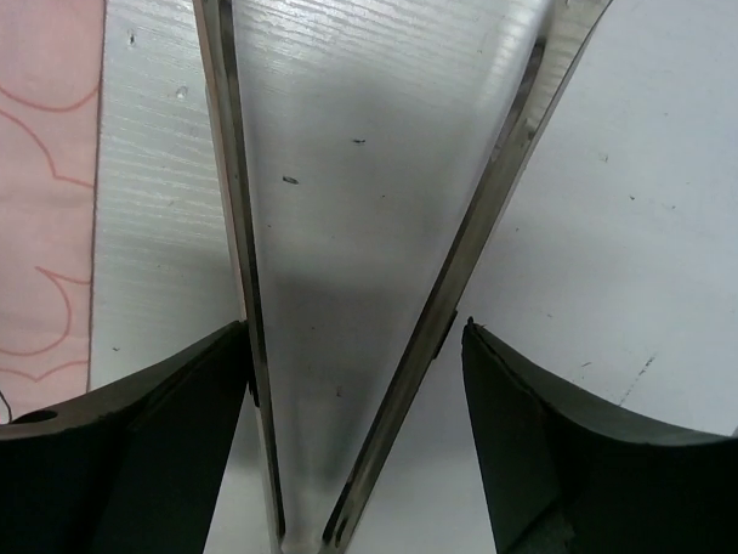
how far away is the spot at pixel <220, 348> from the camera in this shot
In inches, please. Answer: 4.8 inches
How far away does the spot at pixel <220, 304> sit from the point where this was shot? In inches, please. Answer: 5.8 inches
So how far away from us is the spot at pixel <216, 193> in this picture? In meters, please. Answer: 0.134 meters
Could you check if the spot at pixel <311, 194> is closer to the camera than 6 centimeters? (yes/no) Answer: No
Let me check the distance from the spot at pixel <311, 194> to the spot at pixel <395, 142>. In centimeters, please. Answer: 2.8 centimeters
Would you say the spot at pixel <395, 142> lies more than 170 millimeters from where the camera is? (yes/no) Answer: No
